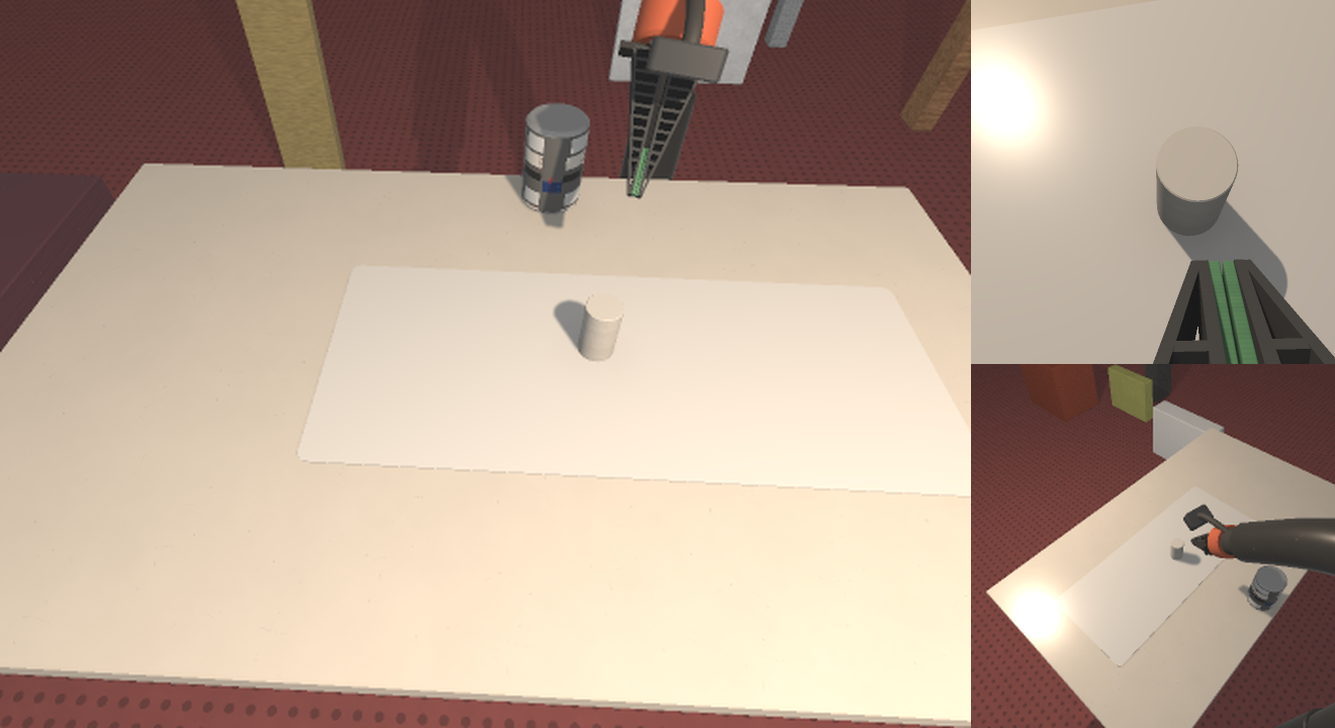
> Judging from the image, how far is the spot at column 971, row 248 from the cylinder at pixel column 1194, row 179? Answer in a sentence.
Going straight from the spot at column 971, row 248 to the cylinder at pixel column 1194, row 179 covers 13.1 centimeters.
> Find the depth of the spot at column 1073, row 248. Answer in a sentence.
From where the picture was taken, the spot at column 1073, row 248 is about 24.2 centimeters away.
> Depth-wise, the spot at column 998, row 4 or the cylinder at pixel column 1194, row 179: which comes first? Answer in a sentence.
When the spot at column 998, row 4 and the cylinder at pixel column 1194, row 179 are compared by distance to the camera, the closer is the cylinder at pixel column 1194, row 179.
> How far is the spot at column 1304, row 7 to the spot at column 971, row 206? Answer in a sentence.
The real-world distance between the spot at column 1304, row 7 and the spot at column 971, row 206 is approximately 24.9 centimeters.
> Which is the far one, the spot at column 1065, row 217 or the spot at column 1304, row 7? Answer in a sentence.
Of the spot at column 1065, row 217 and the spot at column 1304, row 7, the camera is farther from the spot at column 1304, row 7.
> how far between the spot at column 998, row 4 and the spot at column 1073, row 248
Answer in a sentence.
Measured point to point, the spot at column 998, row 4 and the spot at column 1073, row 248 are 17.7 centimeters apart.
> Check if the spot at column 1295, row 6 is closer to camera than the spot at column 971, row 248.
no
